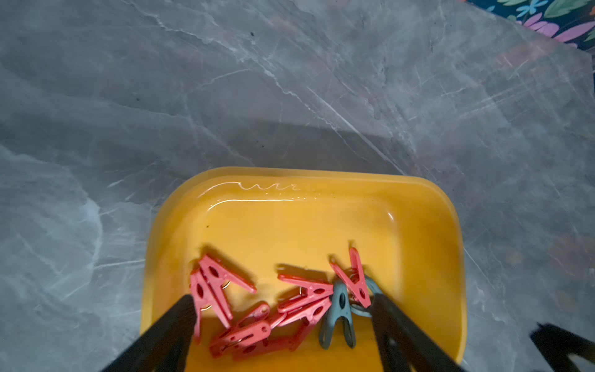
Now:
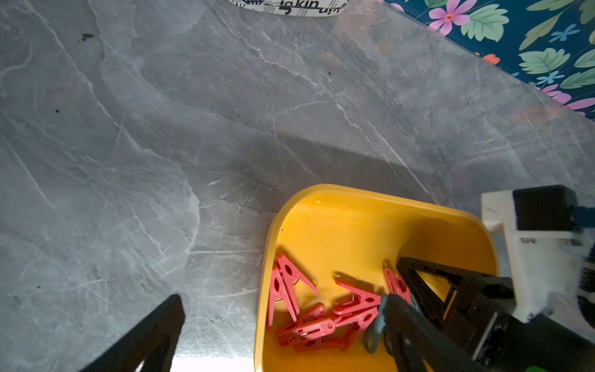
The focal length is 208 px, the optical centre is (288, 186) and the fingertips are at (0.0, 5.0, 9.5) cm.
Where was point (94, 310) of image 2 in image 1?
out of view
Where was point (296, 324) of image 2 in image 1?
[230, 330]
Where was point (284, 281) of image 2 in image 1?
[209, 285]
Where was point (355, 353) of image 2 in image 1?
[307, 351]
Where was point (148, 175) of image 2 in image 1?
[29, 186]
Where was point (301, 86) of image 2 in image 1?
[217, 54]
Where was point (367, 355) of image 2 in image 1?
[322, 350]
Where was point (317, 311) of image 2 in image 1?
[259, 311]
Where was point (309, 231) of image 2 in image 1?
[239, 222]
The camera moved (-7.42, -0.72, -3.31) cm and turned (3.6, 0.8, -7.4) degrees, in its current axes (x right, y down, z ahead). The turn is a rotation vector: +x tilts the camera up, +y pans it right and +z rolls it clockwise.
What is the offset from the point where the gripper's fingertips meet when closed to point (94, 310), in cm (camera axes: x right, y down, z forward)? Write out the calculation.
Same point in image 1: out of view, so can't triangulate
Depth ≈ 17.0 cm
Right of the camera ≈ -15.9 cm
Down from the camera ≈ 9.5 cm
Offset = (right, down, depth) − fingertips = (-15.9, 9.5, 17.0) − (0.0, 5.0, 9.5) = (-15.9, 4.5, 7.5) cm
Between the fingers? no
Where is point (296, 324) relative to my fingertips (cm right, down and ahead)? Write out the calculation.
Same point in image 1: (230, 330)
Lens distortion: small
Without the rotation = (230, 330) rotated by (-3.6, -0.8, 7.4) degrees = (204, 341)
Disparity in x = 204 − 296 = -92 px
Pixels from centre = 204 − 288 = -84 px
Depth = (focal length × move right − pixels from centre × move ahead) / disparity = (208 × (-7.42) − (-84) × (-3.31)) / (-92) = (-1543.36 − 278.04) / (-92) = -1821.4 / (-92) = 19.8 cm
Right of the camera ≈ 0.8 cm
Down from the camera ≈ 12.3 cm
Offset = (right, down, depth) − fingertips = (0.8, 12.3, 19.8) − (0.0, 5.0, 9.5) = (0.8, 7.3, 10.3) cm
Between the fingers? no
